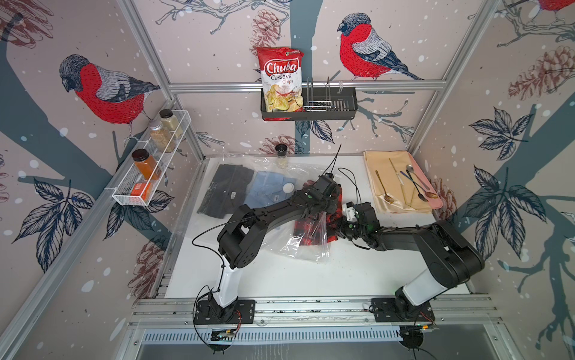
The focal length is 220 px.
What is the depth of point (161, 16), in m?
0.775
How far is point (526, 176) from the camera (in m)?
0.639
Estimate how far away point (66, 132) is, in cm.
55.1
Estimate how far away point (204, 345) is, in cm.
69.0
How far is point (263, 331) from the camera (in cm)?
71.5
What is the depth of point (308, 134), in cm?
121.0
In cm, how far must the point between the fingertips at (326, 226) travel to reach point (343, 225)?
10.6
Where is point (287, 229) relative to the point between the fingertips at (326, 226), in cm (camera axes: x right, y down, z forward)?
-16.6, 1.8, 2.7
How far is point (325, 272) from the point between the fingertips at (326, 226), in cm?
17.8
